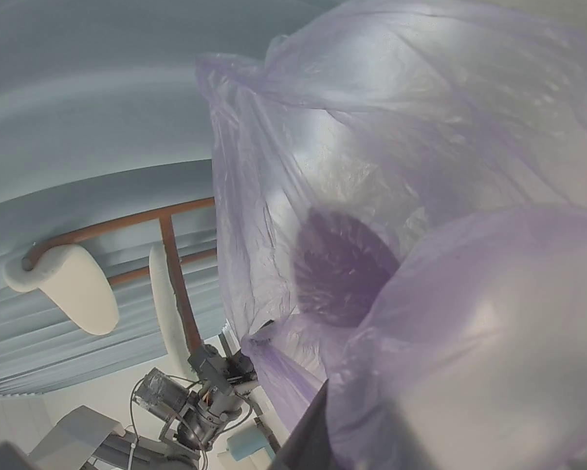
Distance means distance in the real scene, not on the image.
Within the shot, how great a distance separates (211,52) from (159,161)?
235 mm

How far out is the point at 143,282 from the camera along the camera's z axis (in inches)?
34.99

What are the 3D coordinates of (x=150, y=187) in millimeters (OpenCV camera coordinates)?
(-330, -108, 563)

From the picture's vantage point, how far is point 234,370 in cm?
30.3

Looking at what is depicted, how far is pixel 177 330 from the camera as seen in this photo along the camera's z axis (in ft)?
1.483

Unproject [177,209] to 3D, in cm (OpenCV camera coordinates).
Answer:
(-28.2, -6.1, 60.9)

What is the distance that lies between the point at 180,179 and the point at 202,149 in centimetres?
13.8

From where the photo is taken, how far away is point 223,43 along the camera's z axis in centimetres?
30.0

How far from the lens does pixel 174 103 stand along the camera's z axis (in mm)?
429

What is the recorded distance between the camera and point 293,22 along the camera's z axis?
0.335m

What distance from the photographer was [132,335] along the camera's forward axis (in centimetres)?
149.4

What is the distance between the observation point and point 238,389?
0.918 feet

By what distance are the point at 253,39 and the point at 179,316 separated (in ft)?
1.568

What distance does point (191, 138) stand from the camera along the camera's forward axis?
47.0 cm

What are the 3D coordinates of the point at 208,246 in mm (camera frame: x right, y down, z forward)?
(-307, 39, 918)
